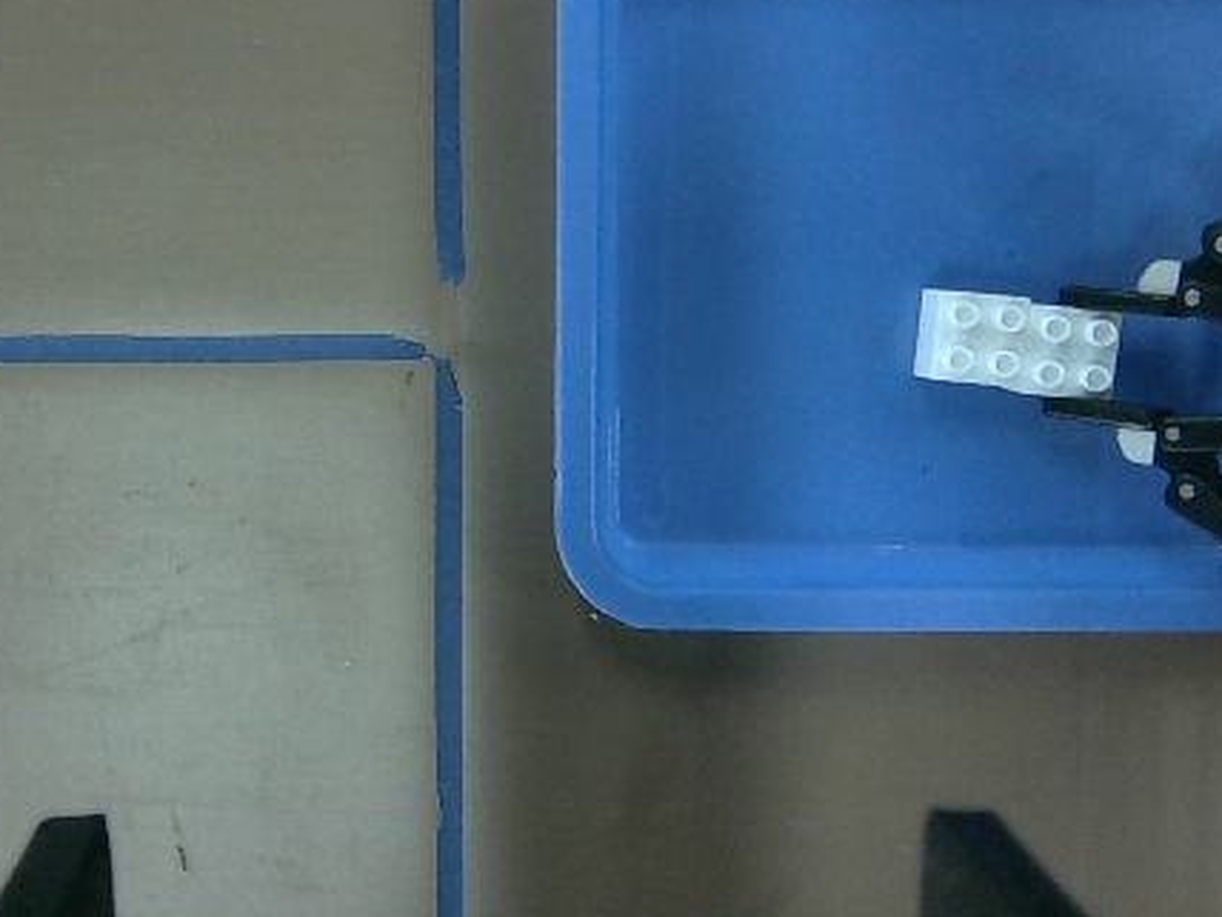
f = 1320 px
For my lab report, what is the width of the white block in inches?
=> 1.3 inches
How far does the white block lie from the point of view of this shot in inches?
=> 18.4 inches
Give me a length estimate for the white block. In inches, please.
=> 2.6 inches
